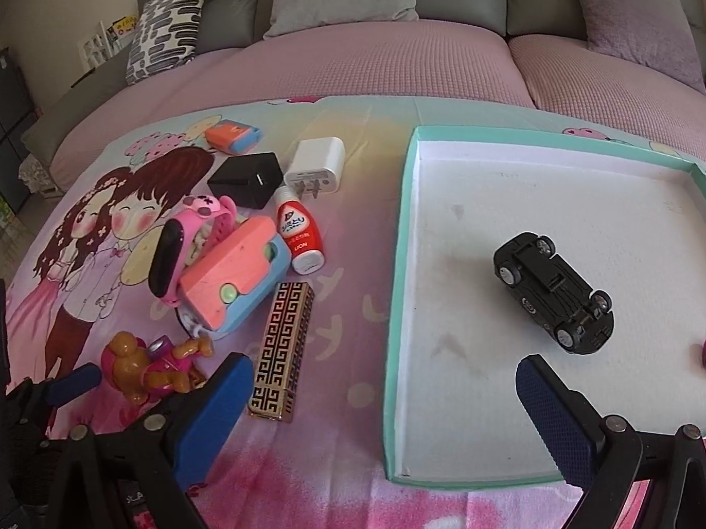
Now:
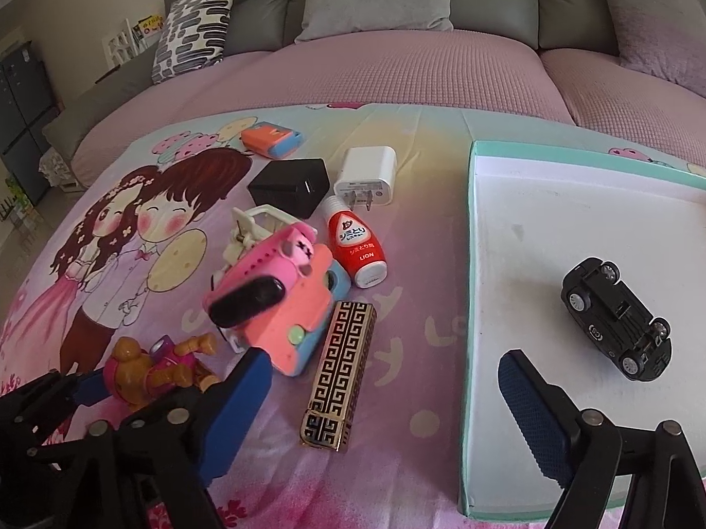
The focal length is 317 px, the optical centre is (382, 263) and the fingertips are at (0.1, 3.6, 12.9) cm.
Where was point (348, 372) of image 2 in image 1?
[287, 346]
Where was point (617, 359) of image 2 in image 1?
[552, 332]
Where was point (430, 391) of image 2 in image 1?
[367, 364]
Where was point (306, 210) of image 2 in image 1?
[258, 201]
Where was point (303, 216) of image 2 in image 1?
[256, 207]
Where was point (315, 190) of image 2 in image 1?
[267, 182]
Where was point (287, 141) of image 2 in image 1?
[246, 137]
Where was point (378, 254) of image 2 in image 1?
[313, 242]
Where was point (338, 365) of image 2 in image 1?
[278, 340]
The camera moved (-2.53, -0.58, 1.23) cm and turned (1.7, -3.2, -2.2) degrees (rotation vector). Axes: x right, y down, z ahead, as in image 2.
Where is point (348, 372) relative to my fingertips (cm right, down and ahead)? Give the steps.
Same point in image 1: (287, 346)
Lens distortion: too large to triangulate
Depth ≈ 14.6 cm
Right of the camera ≈ -1.6 cm
Down from the camera ≈ 5.3 cm
From the fingertips = (right, down, depth) - fingertips = (-1.6, 5.3, 14.6) - (0.1, 3.6, 12.9) = (-1.7, 1.7, 1.7) cm
Is that point where the fingertips would close? no
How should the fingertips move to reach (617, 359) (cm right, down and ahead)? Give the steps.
Same point in image 1: (552, 332)
Lens distortion: too large to triangulate
Depth ≈ 11.8 cm
Right of the camera ≈ 11.5 cm
Down from the camera ≈ 4.7 cm
From the fingertips = (right, down, depth) - fingertips = (11.5, 4.7, 11.8) - (0.1, 3.6, 12.9) = (11.4, 1.1, -1.1) cm
Is that point where the fingertips would close? no
